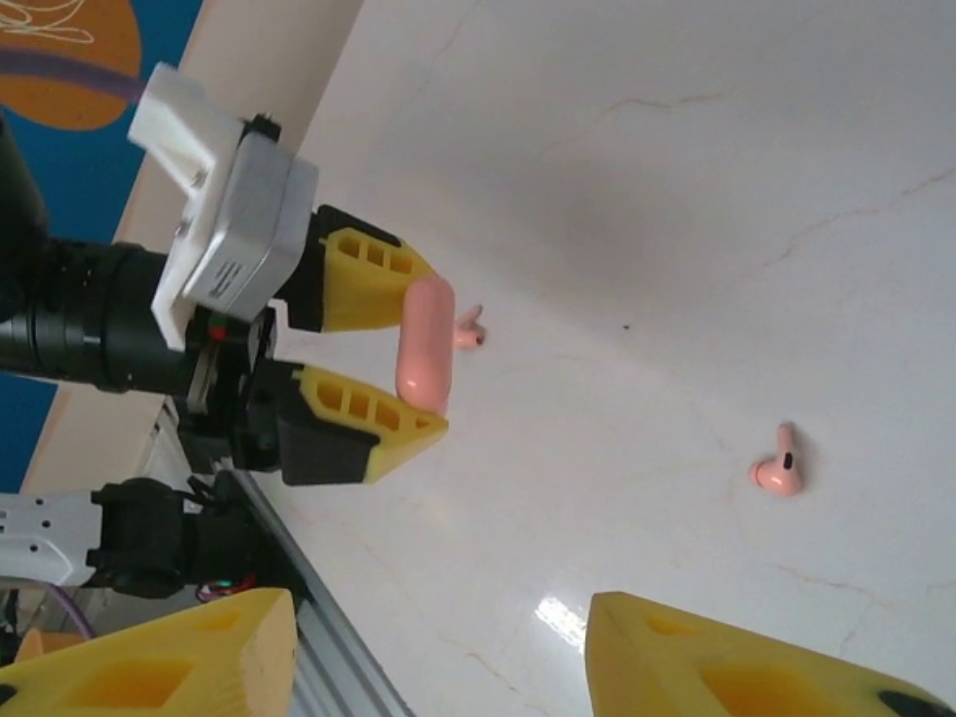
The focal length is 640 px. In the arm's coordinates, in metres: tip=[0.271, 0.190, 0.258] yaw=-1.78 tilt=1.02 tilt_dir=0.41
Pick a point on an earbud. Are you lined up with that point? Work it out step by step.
Earbud: at (777, 475)
Spot straight below the gripper: (847, 604)
Offset right in the picture ≈ -0.016 m
Offset up in the picture ≈ 0.054 m
Picture right, in the arm's axes = (cos(yaw), sin(yaw)) = (cos(-1.78), sin(-1.78)) = (-0.208, -0.978)
Picture up, in the arm's axes = (-sin(yaw), cos(yaw)) = (0.978, -0.208)
Move = offset right × picture right + offset up × picture up = -0.016 × (-0.208, -0.978) + 0.054 × (0.978, -0.208) = (0.056, 0.004) m
New position = tip + move = (0.271, 0.190) + (0.056, 0.004) = (0.327, 0.194) m
Length of the move = √(0.056² + 0.004²) = 0.056 m
Lined up (within 0.02 m)? 0.056 ≥ 0.02, so no
